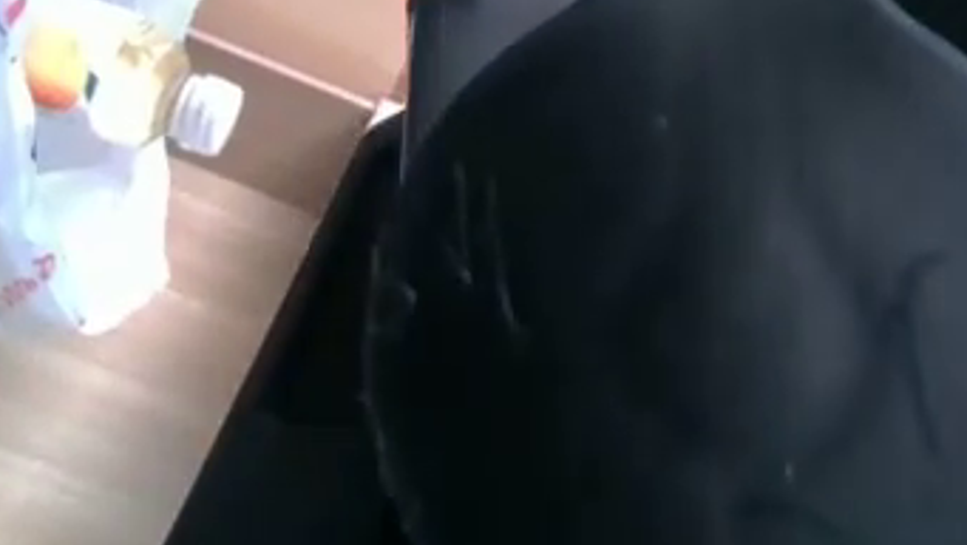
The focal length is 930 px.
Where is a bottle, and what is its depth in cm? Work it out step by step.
Location: (114, 83)
Opposite edges: (106, 139), (145, 20)
Span in the image = sqrt((145 - 106)^2 + (139 - 20)^2) = 125 px
True span ≈ 6.1 cm
Depth = focal length * true span / span in the image = 930 * 6.1 / 125 = 45.4 cm
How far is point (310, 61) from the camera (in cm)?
89.3
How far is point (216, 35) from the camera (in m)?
0.88
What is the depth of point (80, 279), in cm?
46.1
